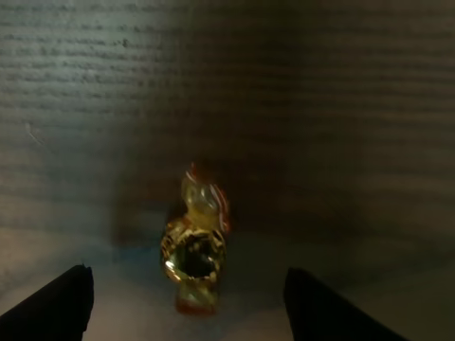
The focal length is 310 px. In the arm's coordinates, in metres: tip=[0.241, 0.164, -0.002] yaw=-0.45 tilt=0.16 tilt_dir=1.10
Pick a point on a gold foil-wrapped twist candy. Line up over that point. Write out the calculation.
Gold foil-wrapped twist candy: pixel (196, 241)
Going straight down, the gripper lands at: (193, 268)
Gap right in the picture: about 0.001 m
Gap up in the picture: about 0.010 m
Picture right, in the arm's axes = (cos(yaw), sin(yaw)) = (cos(-0.45), sin(-0.45)) = (0.900, -0.435)
Picture up, in the arm's axes = (-sin(yaw), cos(yaw)) = (0.435, 0.900)
Move = gap right * picture right + gap up * picture up = 0.001 * (0.900, -0.435) + 0.010 * (0.435, 0.900) = (0.005, 0.009) m
Goal = tip + move = (0.241, 0.164) + (0.005, 0.009) = (0.246, 0.173) m
Distance to move = sqrt(0.005^2 + 0.009^2) = 0.010 m
Lined up before the move (within 0.02 m)? 0.010 < 0.02, so yes
